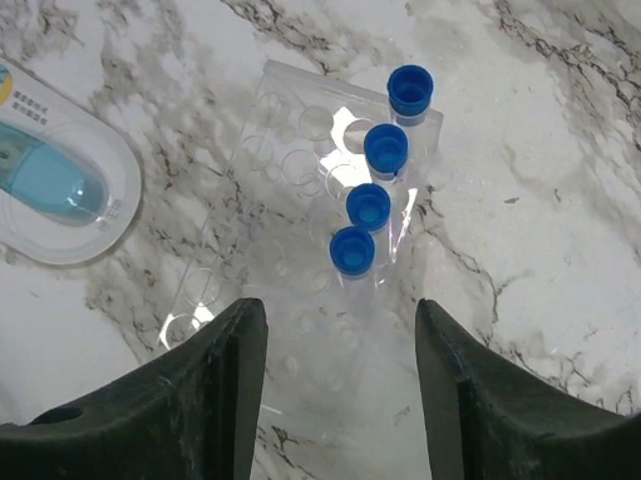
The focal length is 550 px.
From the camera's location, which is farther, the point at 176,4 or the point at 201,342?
the point at 176,4

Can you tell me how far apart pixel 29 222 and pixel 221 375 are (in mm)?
200

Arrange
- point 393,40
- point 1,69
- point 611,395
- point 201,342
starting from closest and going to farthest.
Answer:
point 201,342 → point 611,395 → point 393,40 → point 1,69

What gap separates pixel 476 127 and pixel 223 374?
17.9 cm

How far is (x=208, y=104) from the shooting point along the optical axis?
0.853 feet

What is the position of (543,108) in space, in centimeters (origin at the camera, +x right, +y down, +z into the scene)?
(10.0, -5.9, 23.7)

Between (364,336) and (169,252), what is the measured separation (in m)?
0.096

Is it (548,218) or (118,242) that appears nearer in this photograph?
(548,218)

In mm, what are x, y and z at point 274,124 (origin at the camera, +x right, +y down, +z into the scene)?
(-21, -53, 254)

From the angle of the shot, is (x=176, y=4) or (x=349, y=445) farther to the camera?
(x=176, y=4)

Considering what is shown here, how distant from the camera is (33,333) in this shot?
0.841 ft

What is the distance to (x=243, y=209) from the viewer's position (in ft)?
0.817

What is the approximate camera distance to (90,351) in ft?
0.823

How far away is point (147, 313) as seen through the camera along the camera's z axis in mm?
249

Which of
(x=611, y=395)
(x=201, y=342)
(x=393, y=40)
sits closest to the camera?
(x=201, y=342)

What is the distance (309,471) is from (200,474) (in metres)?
0.152

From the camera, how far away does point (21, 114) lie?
0.889 feet

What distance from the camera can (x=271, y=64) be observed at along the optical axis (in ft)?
0.849

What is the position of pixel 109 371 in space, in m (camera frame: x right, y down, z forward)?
(-0.093, 0.059, 0.248)

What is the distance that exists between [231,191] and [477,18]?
0.139 m

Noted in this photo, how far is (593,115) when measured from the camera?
233 millimetres

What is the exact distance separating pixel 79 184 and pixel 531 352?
0.207 meters

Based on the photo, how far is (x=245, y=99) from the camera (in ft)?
0.846
